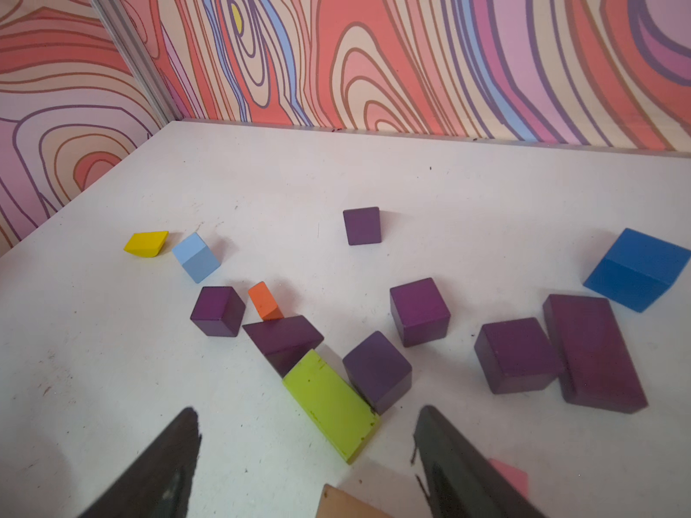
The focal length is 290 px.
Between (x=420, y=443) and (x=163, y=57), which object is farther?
(x=163, y=57)

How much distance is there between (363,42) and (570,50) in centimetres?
20.4

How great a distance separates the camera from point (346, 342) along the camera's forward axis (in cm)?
22.3

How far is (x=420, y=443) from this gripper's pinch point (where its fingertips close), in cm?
3.7

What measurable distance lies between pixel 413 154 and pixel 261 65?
0.920 ft

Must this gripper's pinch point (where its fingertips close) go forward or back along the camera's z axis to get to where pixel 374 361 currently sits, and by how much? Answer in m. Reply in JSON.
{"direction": "forward", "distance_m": 0.086}

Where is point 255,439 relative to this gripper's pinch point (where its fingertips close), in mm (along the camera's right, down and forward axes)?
(-48, 63, 95)

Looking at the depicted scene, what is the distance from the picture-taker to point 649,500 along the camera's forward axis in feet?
0.516

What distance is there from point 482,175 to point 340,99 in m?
0.226

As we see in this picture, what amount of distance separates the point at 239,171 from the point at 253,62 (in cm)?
17.4

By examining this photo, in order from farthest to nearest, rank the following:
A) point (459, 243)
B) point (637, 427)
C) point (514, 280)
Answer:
point (459, 243)
point (514, 280)
point (637, 427)

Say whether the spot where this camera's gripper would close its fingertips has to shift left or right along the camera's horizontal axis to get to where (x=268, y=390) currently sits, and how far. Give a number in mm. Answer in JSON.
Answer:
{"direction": "left", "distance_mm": 45}

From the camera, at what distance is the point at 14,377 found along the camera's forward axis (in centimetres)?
24.2

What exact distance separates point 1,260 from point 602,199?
0.731 meters

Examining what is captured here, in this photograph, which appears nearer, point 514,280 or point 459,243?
point 514,280

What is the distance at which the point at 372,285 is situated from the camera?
0.822 ft

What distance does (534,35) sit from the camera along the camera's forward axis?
297 mm

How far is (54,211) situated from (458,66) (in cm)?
67.4

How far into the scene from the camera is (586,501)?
0.159 metres

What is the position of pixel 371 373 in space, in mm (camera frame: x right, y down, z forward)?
(14, 64, 177)

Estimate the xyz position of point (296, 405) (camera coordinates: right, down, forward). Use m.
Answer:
(-0.035, 0.095, 0.199)

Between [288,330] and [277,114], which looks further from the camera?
[277,114]

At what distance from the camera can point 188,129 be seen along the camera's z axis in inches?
20.41

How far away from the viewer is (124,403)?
21.4cm

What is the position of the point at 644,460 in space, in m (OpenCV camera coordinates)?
(0.146, 0.093, 0.166)

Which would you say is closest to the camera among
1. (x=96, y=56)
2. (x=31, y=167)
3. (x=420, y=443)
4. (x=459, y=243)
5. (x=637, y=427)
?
(x=420, y=443)

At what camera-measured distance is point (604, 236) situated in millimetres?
248
